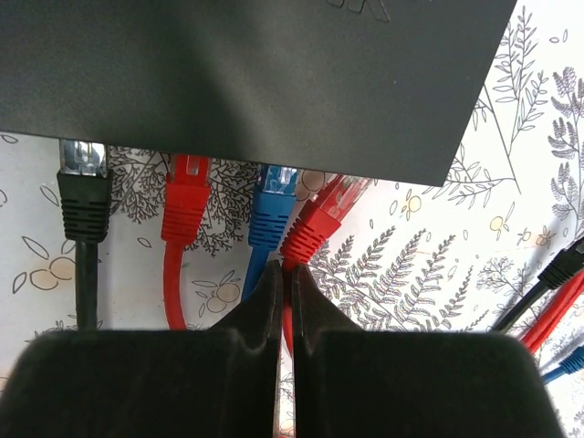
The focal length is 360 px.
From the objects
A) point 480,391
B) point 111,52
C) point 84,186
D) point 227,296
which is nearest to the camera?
point 480,391

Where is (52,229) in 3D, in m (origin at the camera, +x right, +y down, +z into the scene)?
(-0.080, 0.002, 0.118)

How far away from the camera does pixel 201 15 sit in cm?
8.3

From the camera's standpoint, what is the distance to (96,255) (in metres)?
0.12

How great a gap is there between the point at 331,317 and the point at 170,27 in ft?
0.26

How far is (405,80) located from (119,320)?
13.4 centimetres

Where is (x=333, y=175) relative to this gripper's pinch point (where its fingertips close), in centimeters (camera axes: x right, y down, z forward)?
(1.7, -3.7, -1.0)

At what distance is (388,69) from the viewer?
0.10 meters

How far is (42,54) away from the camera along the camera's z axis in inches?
3.05

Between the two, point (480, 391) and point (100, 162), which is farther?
point (100, 162)

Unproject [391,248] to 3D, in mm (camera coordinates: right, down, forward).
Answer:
(47, 12, 169)

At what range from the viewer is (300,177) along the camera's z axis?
136 mm

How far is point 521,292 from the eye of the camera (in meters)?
0.22

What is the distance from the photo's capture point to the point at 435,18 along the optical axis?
97 mm

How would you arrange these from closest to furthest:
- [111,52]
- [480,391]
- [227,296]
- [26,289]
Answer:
[480,391], [111,52], [26,289], [227,296]

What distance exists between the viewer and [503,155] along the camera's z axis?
0.16 meters

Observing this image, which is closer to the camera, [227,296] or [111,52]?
[111,52]

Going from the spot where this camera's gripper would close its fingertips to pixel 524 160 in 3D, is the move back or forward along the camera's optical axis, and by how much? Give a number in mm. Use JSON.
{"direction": "forward", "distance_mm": 21}

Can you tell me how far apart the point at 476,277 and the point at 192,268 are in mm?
154

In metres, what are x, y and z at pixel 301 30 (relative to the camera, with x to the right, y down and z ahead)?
(0.002, -0.049, 0.090)

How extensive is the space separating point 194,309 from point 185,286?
0.043 feet

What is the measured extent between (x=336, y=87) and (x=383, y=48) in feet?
0.05

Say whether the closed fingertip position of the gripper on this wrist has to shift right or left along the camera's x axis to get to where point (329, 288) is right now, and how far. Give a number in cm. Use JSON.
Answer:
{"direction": "right", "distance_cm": 1.9}

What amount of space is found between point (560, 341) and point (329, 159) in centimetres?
26.6

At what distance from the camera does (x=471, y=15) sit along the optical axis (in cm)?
10.0

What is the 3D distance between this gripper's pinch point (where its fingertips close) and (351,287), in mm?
40

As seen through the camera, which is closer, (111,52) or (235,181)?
(111,52)
